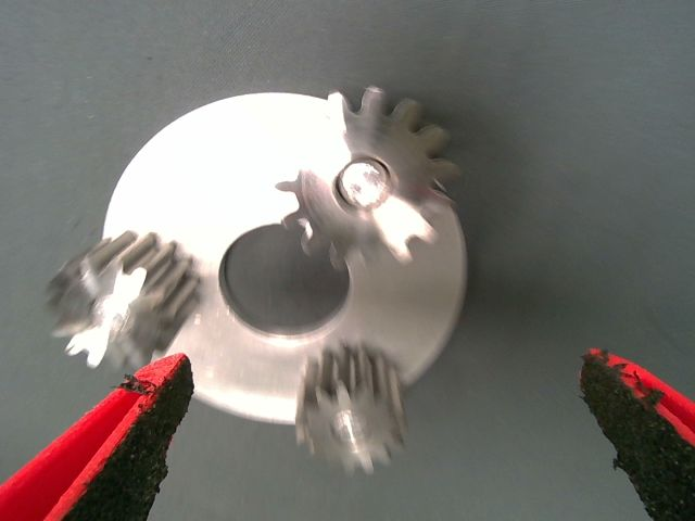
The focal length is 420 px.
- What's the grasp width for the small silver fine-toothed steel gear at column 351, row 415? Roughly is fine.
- about 4 cm
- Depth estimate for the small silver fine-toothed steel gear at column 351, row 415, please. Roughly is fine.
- about 15 cm
